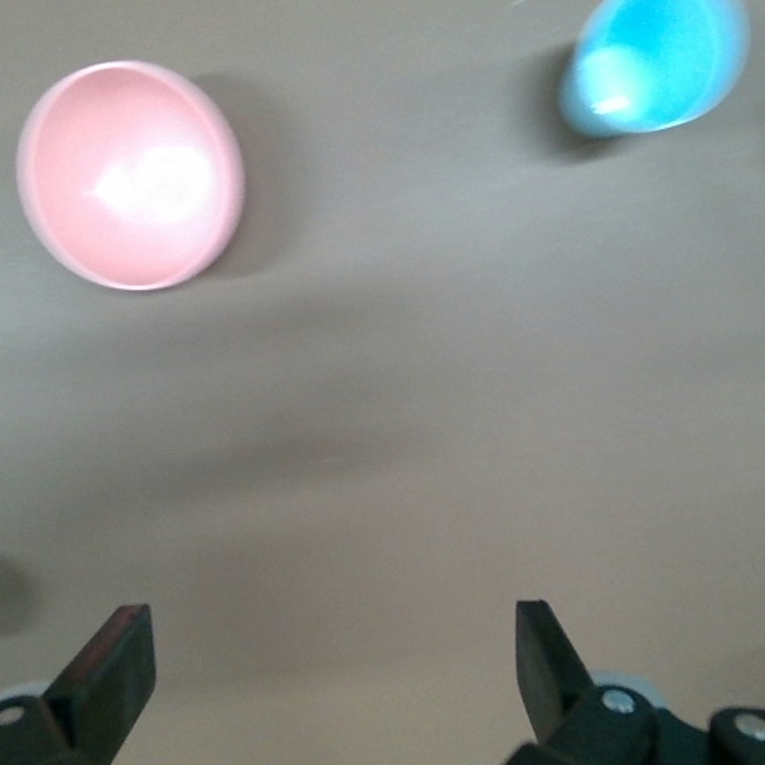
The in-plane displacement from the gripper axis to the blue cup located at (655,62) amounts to 182 millimetres right and 230 millimetres up.
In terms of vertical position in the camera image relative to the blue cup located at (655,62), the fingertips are further down.
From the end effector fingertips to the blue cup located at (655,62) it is 375 millimetres.
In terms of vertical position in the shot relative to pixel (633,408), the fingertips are further down.
